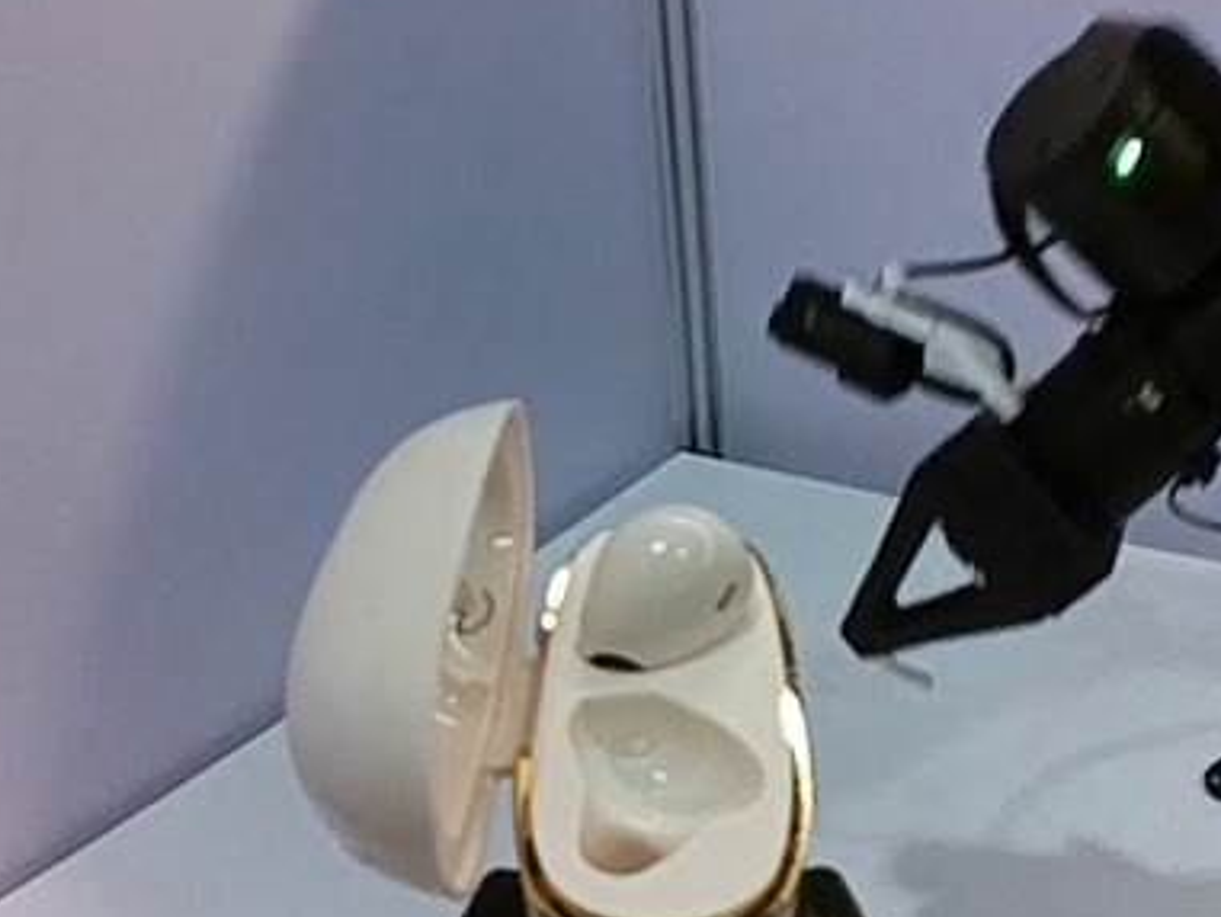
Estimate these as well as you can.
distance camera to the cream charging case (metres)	0.080
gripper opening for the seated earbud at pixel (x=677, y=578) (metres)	0.015
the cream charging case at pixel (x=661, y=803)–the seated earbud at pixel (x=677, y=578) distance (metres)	0.021
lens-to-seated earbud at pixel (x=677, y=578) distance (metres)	0.094
